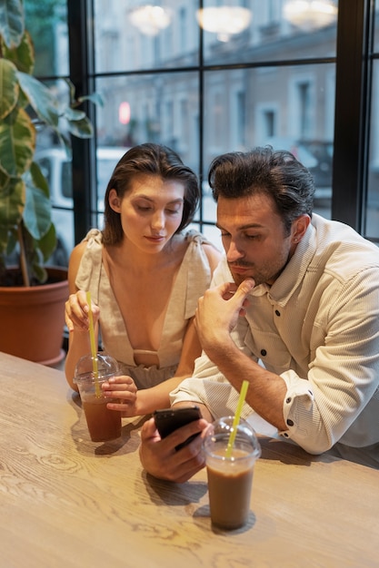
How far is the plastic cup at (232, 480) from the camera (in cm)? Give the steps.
Edges: (229, 416), (239, 529)
True size ~ 19.9 cm
Size in the image = sqrt((239 - 229)**2 + (529 - 416)**2) = 113 px
Focal length ~ 680 px
Distance = focal length * true size / size in the image = 680 * 19.9 / 113 = 119.8 cm
